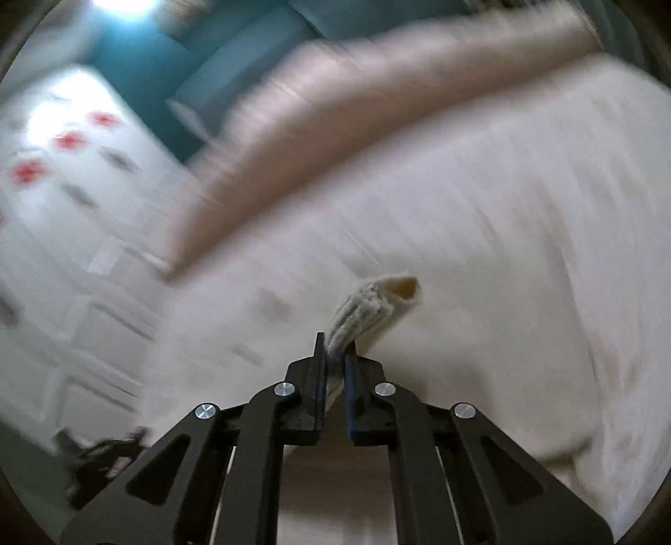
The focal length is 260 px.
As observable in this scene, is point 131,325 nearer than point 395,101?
No

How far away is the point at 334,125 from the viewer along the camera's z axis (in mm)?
497

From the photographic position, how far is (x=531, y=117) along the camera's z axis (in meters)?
0.32

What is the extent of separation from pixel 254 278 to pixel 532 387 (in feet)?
1.56

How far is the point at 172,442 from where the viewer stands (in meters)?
0.05

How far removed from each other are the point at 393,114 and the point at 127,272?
1.44m

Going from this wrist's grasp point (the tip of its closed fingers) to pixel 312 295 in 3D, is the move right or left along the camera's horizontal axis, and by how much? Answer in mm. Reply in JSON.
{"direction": "left", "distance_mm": 34}

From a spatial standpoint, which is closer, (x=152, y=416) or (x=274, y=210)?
(x=152, y=416)

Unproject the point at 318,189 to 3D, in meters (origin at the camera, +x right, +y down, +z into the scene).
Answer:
(-0.039, -0.196, 0.577)

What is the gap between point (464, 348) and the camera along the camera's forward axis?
20.2 centimetres

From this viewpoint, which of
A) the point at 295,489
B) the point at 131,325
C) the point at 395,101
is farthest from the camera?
the point at 131,325

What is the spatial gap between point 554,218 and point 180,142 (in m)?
2.13

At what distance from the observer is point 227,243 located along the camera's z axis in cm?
70.0

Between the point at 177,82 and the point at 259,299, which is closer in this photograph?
the point at 259,299

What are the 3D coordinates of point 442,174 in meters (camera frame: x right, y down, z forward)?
(0.168, -0.157, 0.360)

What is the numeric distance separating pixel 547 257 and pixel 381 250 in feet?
0.69

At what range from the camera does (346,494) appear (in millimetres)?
165

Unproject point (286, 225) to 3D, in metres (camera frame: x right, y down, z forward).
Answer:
(-0.108, -0.107, 0.556)

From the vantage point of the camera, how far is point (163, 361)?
0.53 m

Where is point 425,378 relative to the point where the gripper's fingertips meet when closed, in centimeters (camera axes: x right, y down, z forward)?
(7.9, 5.7, 7.8)

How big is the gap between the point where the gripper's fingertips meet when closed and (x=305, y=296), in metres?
0.25

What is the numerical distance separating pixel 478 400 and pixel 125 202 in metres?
1.81

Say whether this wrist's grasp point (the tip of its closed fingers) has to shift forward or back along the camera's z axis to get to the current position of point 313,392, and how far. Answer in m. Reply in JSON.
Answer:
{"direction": "back", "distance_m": 0.051}

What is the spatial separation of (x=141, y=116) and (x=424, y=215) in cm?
221.8

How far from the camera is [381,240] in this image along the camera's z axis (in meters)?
0.35

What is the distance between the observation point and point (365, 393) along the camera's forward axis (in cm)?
7.7

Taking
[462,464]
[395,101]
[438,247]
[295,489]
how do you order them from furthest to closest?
[395,101] > [438,247] > [295,489] > [462,464]
